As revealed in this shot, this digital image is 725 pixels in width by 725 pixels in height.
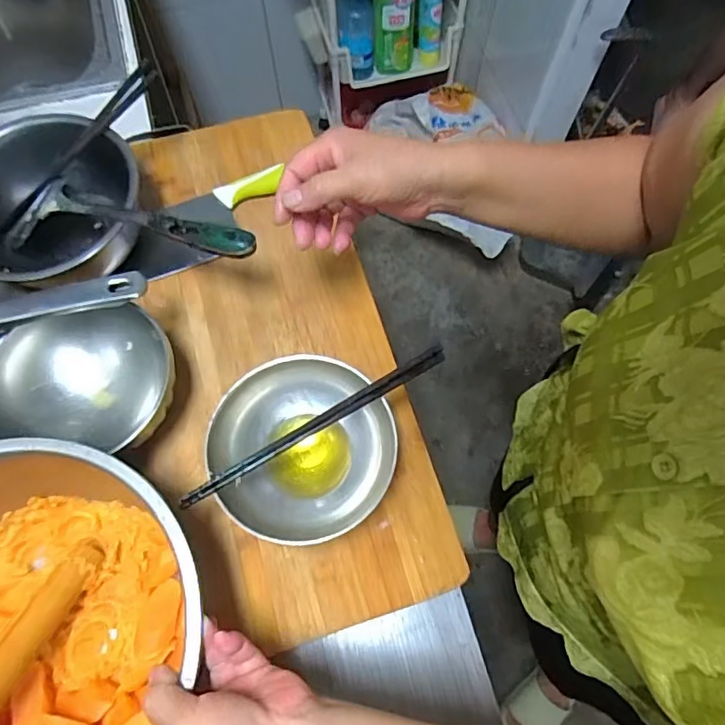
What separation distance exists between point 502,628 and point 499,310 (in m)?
0.79

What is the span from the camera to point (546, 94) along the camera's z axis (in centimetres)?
103.5

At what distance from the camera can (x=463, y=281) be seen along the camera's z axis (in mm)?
1444

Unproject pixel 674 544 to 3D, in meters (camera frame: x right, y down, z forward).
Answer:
(0.144, 0.084, 0.241)

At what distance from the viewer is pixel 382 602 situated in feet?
1.47

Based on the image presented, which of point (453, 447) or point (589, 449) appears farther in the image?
point (453, 447)

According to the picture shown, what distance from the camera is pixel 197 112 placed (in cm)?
157.4

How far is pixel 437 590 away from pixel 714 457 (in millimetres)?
284

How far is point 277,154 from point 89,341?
0.973ft

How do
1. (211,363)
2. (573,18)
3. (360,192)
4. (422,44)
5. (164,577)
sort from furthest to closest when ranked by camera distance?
(422,44) → (573,18) → (211,363) → (164,577) → (360,192)

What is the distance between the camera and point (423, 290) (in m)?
1.45

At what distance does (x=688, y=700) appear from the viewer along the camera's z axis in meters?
0.24

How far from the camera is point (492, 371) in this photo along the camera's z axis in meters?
1.43

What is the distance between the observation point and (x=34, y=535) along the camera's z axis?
46.4 cm

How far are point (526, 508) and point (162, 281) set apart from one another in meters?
0.42

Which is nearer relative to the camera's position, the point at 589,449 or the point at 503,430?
the point at 589,449

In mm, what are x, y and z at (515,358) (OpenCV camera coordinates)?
(414, -12, 1422)

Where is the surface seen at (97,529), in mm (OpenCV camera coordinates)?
(-228, 144, 465)

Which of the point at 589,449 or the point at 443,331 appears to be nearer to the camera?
the point at 589,449

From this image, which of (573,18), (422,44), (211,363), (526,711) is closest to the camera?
(211,363)

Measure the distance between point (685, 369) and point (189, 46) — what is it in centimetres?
149.6

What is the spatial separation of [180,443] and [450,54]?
1.26 meters

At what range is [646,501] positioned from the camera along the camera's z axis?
25.8cm
